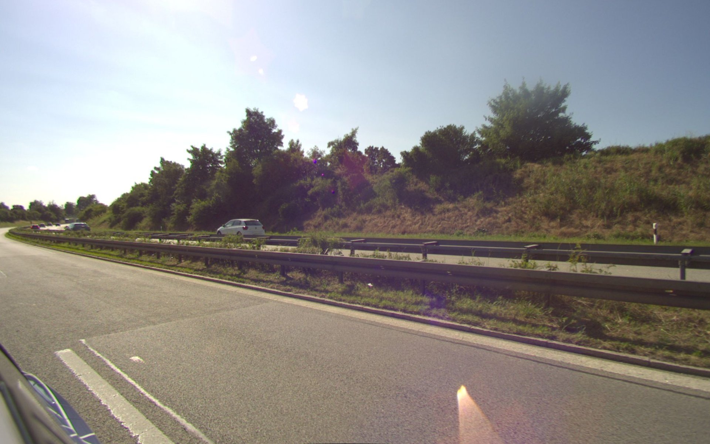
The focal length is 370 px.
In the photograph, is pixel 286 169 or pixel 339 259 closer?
pixel 339 259

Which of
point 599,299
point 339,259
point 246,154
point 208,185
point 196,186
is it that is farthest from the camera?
point 196,186

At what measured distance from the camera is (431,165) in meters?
31.7

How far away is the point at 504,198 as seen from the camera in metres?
26.0

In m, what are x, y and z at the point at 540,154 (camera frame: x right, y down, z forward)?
(15.13, -5.12, 29.25)

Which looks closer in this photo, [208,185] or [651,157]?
[651,157]

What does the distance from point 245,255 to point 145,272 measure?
193 inches

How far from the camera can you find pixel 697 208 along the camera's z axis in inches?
729

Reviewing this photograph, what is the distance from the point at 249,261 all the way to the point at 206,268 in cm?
287

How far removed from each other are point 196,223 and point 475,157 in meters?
36.2

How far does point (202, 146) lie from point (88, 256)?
48.7 m

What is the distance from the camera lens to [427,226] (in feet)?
89.6

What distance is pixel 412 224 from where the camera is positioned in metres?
28.2

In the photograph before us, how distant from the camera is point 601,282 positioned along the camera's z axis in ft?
14.5

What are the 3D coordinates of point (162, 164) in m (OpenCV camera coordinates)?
(-34.99, -10.33, 69.09)

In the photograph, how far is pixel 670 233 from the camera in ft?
59.1

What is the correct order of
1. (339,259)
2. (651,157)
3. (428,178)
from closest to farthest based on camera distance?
(339,259) < (651,157) < (428,178)

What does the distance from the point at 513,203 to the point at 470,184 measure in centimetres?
513

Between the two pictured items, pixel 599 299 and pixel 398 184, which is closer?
pixel 599 299

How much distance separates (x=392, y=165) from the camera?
132ft

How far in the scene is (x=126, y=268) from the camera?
13.6 meters

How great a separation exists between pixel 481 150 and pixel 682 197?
1571 cm

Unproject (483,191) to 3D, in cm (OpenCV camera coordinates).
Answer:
(1015, -219, 2792)
